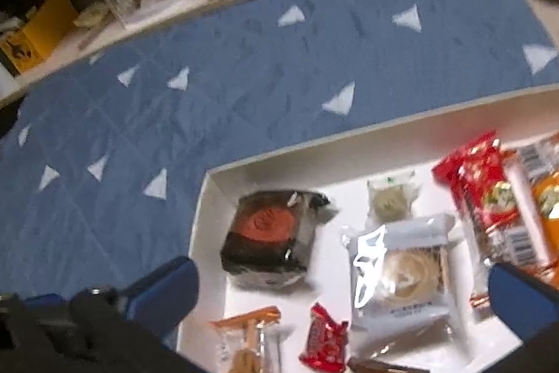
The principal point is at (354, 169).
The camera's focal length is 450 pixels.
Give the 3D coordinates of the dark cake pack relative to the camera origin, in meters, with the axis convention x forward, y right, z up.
0.348, -0.056, -0.055
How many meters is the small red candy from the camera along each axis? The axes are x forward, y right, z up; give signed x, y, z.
0.297, -0.013, -0.124
